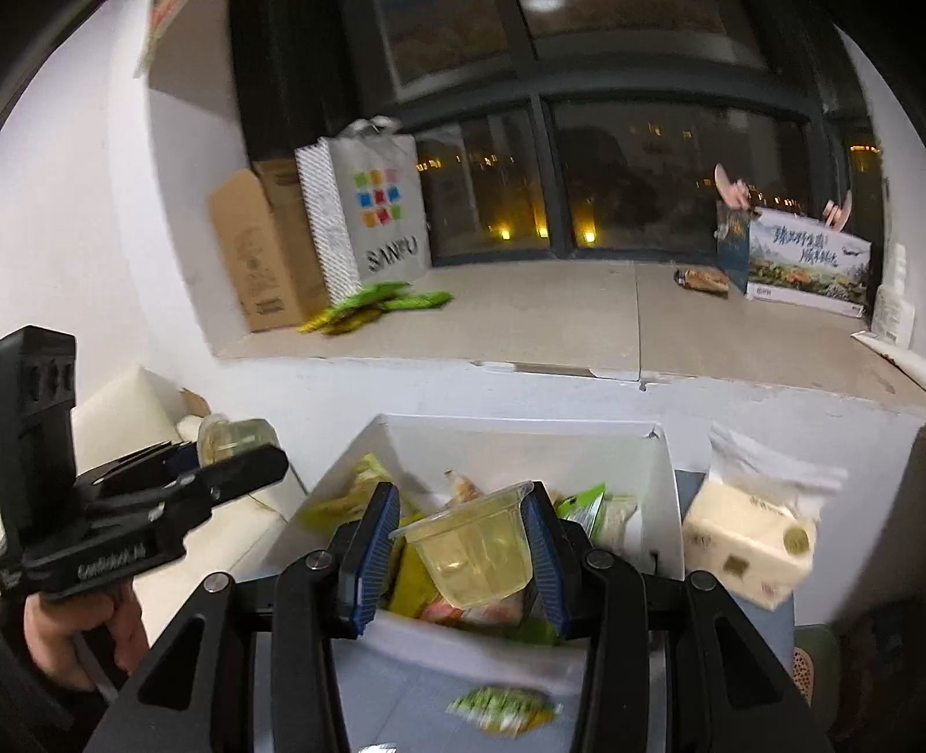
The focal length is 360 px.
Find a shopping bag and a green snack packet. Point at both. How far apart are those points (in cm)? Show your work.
Shopping bag: at (362, 186), depth ≈ 67.1 cm
Green snack packet: at (435, 299), depth ≈ 61.2 cm
Difference across the image ≈ 34.4 cm
Depth difference = 67.1 - 61.2 = 5.9 cm
Distance = √(difference across the image² + depth difference²) = √(34.4² + 5.9²) = 34.9 cm
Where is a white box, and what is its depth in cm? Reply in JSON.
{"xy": [570, 456], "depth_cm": 30.9}
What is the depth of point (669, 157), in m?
0.540
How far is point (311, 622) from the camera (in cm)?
5.4
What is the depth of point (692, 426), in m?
0.320
